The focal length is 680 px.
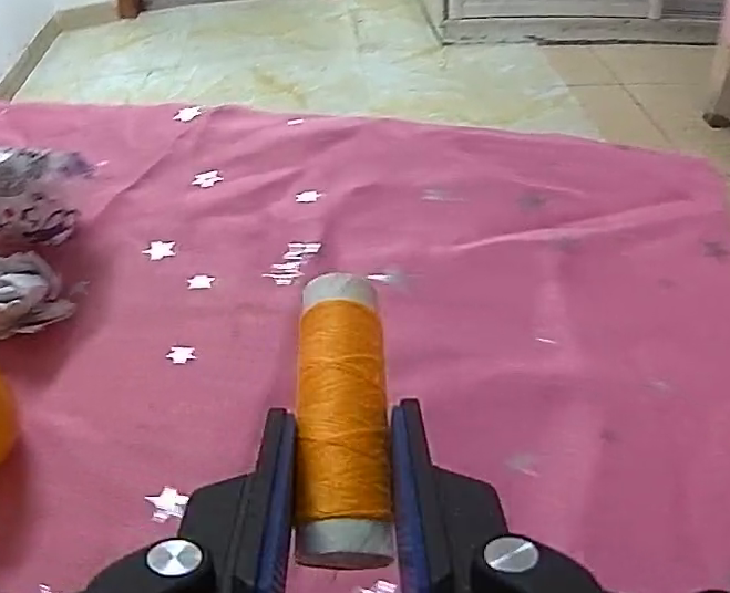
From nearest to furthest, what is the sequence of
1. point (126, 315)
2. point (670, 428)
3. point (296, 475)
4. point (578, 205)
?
point (296, 475)
point (670, 428)
point (126, 315)
point (578, 205)

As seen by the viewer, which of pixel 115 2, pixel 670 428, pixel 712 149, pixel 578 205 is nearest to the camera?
pixel 670 428

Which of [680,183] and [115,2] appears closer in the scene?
[680,183]

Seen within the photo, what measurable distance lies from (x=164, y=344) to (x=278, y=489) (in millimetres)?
127

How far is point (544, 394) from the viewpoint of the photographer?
195 mm

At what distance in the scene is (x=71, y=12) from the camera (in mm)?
2430

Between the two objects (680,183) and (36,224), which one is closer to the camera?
(36,224)

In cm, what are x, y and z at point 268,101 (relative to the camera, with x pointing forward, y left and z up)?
(189.0, 27.7, 56.3)

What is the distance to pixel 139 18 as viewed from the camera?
8.037 feet

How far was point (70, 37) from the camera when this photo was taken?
7.842 feet

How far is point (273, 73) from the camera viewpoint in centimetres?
201.4

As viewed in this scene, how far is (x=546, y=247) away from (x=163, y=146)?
0.18 m

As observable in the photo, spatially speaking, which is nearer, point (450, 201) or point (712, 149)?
point (450, 201)

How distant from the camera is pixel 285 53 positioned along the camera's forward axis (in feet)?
6.96

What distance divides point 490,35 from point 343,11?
0.59 metres

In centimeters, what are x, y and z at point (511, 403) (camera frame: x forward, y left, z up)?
(19.3, -4.3, -3.1)

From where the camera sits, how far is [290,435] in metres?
0.12

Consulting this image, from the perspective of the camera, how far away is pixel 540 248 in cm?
23.9

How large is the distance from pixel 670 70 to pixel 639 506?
2176 millimetres

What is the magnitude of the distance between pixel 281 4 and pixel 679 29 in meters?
1.50

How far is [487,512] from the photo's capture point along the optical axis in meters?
0.10

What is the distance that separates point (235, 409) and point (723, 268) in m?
0.18

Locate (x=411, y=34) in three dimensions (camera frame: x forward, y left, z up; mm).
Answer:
(2181, -163, 885)
